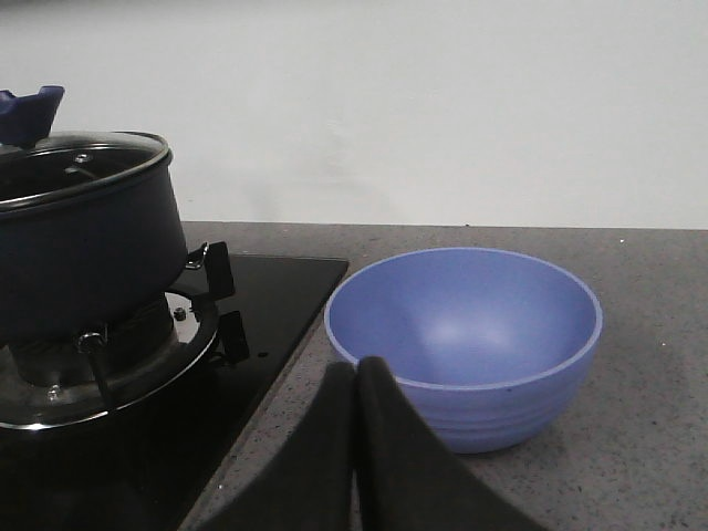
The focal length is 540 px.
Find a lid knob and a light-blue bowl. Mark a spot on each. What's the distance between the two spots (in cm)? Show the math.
Lid knob: at (25, 115), depth ≈ 34.2 cm
Light-blue bowl: at (485, 334), depth ≈ 36.1 cm
Offset across the image ≈ 32.4 cm
Depth offset = 36.1 − 34.2 = 1.9 cm
Distance = √(offset across the image² + depth offset²) = √(32.4² + 1.9²) = 32.5 cm
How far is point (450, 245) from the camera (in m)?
0.54
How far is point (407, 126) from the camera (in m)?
0.57
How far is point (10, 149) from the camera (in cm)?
35.1
